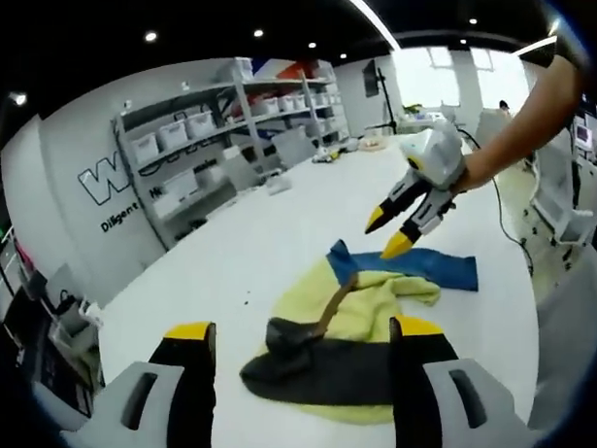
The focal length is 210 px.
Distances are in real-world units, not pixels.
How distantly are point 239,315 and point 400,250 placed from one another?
33.5 centimetres

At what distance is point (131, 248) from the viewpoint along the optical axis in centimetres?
177.6

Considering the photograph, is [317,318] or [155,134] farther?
[155,134]

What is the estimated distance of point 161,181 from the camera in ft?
6.80

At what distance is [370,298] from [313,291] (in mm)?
110

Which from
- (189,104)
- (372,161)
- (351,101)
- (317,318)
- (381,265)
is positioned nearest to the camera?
(317,318)

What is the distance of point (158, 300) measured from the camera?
0.50m

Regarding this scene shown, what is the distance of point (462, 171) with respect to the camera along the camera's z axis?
8.07 inches

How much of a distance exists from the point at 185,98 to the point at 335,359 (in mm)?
2596

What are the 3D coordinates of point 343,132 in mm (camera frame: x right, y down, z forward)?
(1100, -2283, 4719)

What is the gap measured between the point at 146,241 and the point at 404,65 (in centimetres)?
646.9

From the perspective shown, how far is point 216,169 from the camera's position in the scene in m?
2.15

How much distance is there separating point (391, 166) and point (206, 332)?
102.2cm

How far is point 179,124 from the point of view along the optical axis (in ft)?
5.46

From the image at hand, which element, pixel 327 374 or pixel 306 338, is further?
pixel 306 338

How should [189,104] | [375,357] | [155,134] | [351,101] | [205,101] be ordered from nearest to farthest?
[375,357] → [155,134] → [189,104] → [205,101] → [351,101]

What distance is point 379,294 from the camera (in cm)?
30.0

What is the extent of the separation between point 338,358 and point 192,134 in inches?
89.19

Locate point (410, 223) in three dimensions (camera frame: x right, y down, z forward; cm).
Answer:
(14.9, -0.2, 24.7)

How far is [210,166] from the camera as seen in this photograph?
8.555 ft

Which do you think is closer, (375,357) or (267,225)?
(375,357)

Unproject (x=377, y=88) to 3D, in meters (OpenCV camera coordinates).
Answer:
(0.727, -1.276, 1.537)

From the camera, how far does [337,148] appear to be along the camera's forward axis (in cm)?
136.2
